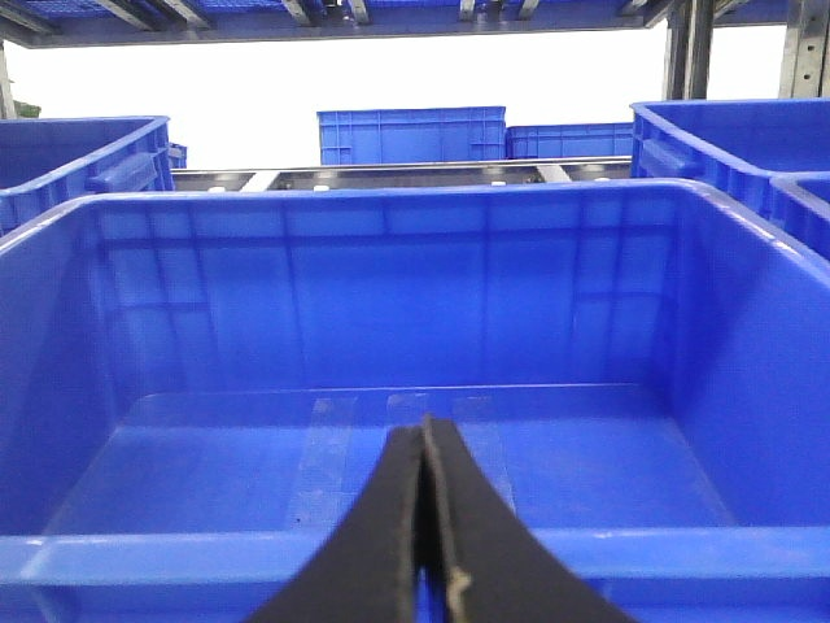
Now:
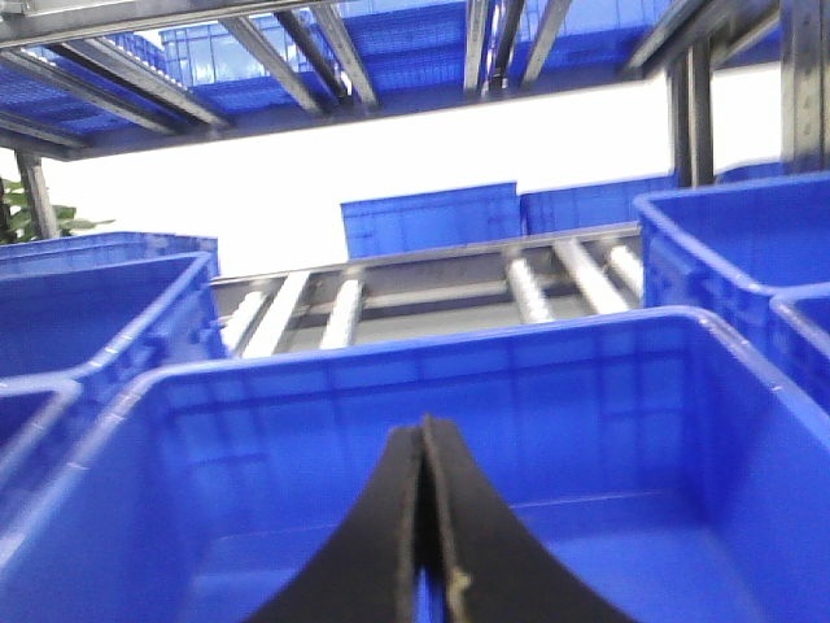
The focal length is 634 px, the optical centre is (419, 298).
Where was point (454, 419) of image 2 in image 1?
[417, 284]
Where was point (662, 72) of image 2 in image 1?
[664, 15]
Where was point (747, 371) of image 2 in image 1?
[743, 231]
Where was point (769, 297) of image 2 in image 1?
[769, 178]
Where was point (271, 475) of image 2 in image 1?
[212, 329]
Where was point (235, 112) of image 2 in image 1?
[216, 11]
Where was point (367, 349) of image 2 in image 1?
[331, 194]
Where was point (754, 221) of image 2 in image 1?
[750, 141]
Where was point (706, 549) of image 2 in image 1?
[668, 437]
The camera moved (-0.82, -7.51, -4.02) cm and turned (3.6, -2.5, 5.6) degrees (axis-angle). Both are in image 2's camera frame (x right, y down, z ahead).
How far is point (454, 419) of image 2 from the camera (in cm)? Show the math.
In image 1: (417, 284)
Lens distortion: small
Without the rotation = (417, 284) rotated by (-3.6, 2.5, -5.6) degrees = (445, 323)
Parallax in y = 323 − 419 = -96 px
Pixels from centre = 323 − 298 = 25 px
Depth = (focal length × move down − pixels from centre × move ahead) / parallax = (634 × (-7.51) − 25 × (-4.02)) / (-96) = (-4761.34 − (-100.5)) / (-96) = -4660.84 / (-96) = 48.6 cm
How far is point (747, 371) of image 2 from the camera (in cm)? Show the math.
In image 1: (743, 231)
Lens distortion: small
Without the rotation = (743, 231) rotated by (-3.6, 2.5, -5.6) degrees = (770, 237)
Parallax in y = 237 − 371 = -134 px
Pixels from centre = 237 − 298 = -61 px
Depth = (focal length × move down − pixels from centre × move ahead) / parallax = (634 × (-7.51) − (-61) × (-4.02)) / (-134) = (-4761.34 − 245.22) / (-134) = -5006.56 / (-134) = 37.4 cm
